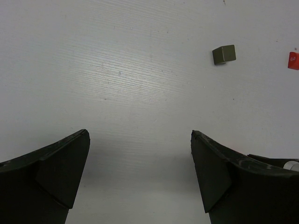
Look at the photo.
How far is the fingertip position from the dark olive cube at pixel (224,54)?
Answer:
272 mm
